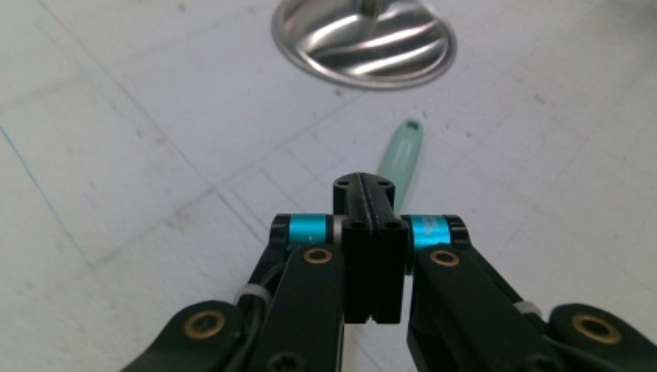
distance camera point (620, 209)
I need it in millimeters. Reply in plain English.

The depth of point (620, 209) is 193 mm.

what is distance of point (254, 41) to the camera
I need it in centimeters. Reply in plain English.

Point (254, 41) sits 25.5 cm from the camera.

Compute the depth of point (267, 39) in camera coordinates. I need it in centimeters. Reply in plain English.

In camera coordinates, point (267, 39) has a depth of 25.7 cm.

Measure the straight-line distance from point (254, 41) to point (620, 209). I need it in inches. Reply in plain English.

The direct distance between point (254, 41) and point (620, 209) works out to 10.4 in.

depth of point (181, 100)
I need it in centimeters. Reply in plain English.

Looking through the camera, point (181, 100) is about 21.3 cm away.

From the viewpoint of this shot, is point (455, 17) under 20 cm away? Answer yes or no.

No

